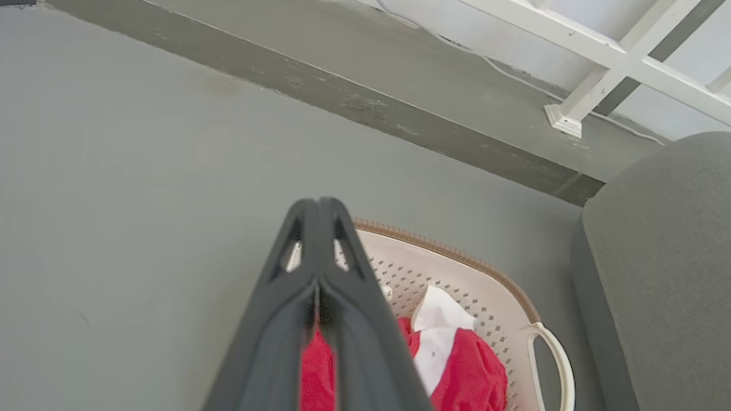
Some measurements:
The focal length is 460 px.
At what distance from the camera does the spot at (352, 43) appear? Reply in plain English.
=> Depth: 84 centimetres.
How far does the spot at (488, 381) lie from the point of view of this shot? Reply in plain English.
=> Looks like 44 centimetres.
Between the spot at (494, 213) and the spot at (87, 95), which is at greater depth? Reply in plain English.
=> The spot at (494, 213), by depth.
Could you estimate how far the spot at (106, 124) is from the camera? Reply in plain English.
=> It's roughly 57 centimetres from the lens.
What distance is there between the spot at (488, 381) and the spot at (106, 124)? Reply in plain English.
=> Somewhere around 56 centimetres.
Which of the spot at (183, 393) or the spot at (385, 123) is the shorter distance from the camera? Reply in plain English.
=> The closer one is the spot at (183, 393).
